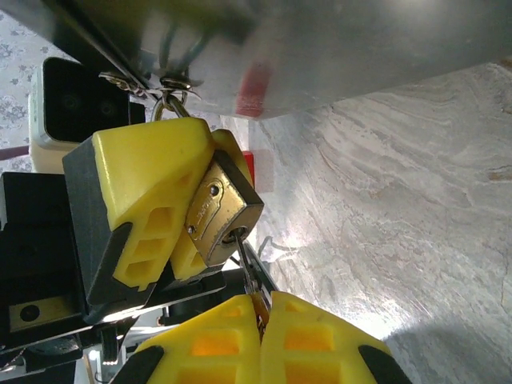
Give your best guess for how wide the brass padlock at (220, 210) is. 0.022m
